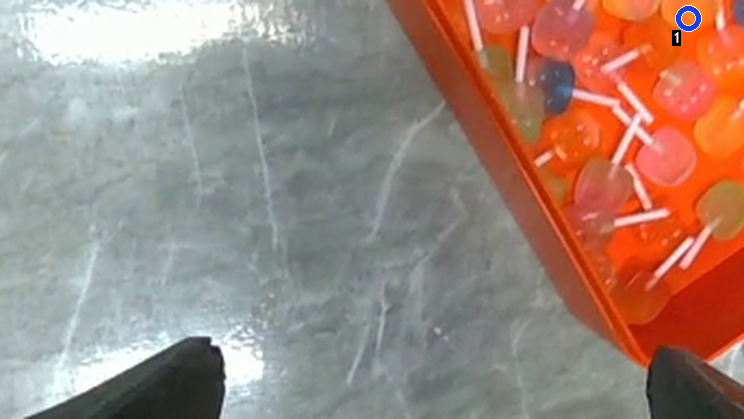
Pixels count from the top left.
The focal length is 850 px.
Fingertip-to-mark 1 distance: 0.220 meters.
